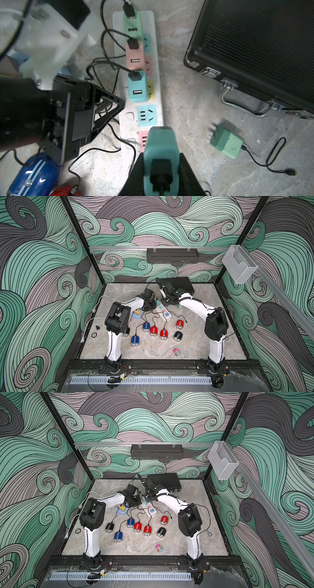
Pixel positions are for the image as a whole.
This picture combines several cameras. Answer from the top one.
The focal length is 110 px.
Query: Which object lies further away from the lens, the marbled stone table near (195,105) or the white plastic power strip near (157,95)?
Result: The marbled stone table
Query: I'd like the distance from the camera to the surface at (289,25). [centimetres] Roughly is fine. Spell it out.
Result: Twenty centimetres
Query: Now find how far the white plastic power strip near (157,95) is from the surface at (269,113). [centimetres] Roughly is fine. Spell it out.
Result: Twenty-four centimetres
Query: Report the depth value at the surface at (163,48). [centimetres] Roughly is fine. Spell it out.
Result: Twenty-four centimetres
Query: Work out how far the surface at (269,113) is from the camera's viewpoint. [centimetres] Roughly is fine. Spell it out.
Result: Twenty-three centimetres
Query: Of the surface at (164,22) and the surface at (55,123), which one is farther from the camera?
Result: The surface at (164,22)
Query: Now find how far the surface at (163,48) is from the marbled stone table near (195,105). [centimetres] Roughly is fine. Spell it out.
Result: Thirteen centimetres
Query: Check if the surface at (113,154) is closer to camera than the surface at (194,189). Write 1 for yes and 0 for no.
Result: 0
